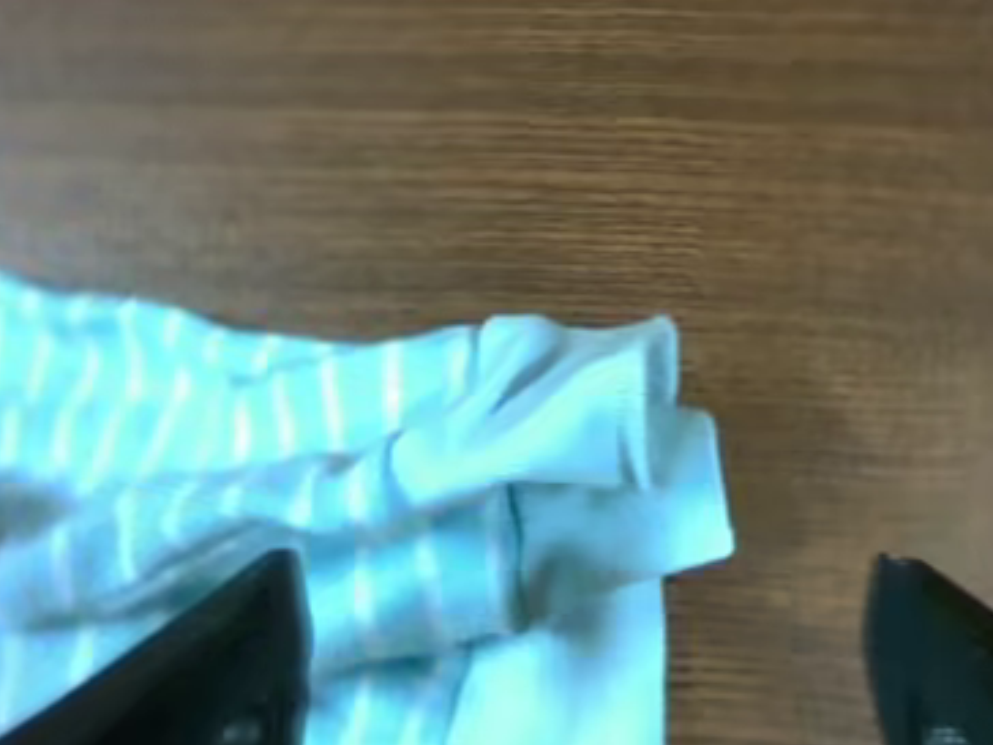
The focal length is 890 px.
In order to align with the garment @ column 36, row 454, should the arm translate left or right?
Left.

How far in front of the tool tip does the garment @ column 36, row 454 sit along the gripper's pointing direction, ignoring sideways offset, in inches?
2.3 inches.

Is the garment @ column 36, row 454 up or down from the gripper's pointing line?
Down.

